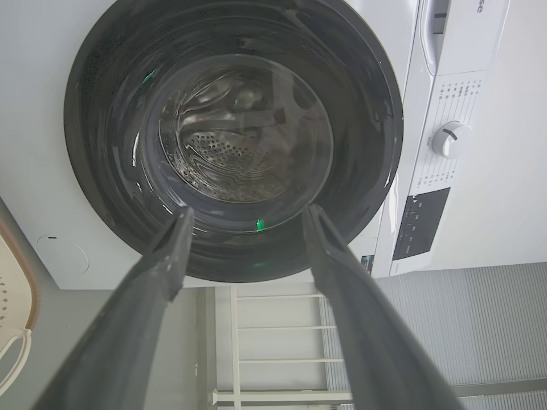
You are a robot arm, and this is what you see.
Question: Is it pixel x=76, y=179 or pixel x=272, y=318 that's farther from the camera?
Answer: Pixel x=272, y=318 is farther.

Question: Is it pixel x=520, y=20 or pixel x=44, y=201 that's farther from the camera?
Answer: Pixel x=44, y=201 is farther.

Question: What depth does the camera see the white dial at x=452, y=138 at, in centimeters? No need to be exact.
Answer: Approximately 44 cm.

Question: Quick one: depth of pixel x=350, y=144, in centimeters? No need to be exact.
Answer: Estimated at 43 cm.

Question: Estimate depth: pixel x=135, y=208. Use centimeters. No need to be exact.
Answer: Maybe 45 cm.

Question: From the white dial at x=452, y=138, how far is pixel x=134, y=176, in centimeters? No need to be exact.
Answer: I get 50 cm.

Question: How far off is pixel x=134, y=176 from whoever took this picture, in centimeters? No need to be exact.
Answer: Pixel x=134, y=176 sits about 44 cm away.

